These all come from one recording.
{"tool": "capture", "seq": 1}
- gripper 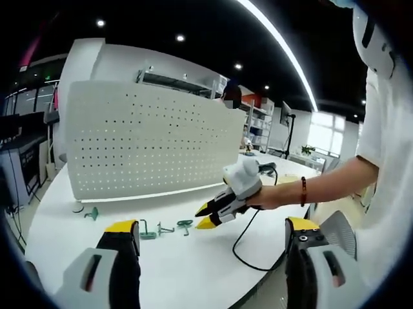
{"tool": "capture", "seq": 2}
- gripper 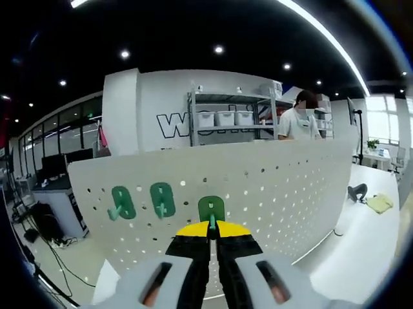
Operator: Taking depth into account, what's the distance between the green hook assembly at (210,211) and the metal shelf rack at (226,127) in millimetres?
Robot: 2032 mm
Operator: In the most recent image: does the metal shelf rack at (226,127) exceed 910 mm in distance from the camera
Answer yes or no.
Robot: yes
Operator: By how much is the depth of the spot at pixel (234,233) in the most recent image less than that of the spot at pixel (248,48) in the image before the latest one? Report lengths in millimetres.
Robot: 2109 mm
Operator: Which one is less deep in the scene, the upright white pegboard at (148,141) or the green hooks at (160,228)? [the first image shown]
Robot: the green hooks
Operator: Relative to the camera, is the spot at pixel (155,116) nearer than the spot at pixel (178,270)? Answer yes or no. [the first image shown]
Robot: no
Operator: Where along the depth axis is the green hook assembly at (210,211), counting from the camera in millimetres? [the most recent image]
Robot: 124 mm
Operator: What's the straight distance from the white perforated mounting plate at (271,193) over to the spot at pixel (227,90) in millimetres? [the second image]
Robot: 2851 mm
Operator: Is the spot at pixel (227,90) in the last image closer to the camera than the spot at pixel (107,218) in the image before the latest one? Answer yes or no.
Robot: no
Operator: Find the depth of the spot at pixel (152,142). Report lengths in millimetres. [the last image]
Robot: 2375 mm
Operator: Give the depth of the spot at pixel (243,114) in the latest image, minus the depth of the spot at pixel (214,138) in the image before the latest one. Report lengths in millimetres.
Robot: 1583 mm
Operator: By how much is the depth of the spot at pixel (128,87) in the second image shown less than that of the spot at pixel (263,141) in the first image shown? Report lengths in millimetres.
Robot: 2834 mm
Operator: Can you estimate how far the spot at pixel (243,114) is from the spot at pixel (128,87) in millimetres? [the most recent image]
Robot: 2085 mm
